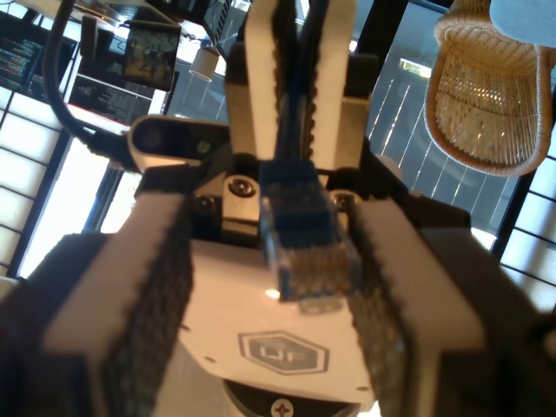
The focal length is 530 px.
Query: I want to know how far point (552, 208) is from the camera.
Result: 7.6 feet
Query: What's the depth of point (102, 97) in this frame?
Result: 7.5 feet
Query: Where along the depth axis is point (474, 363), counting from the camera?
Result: 0.2 feet
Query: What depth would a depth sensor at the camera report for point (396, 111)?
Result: 8.8 feet
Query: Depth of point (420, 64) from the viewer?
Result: 8.7 feet
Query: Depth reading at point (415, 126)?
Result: 8.7 feet
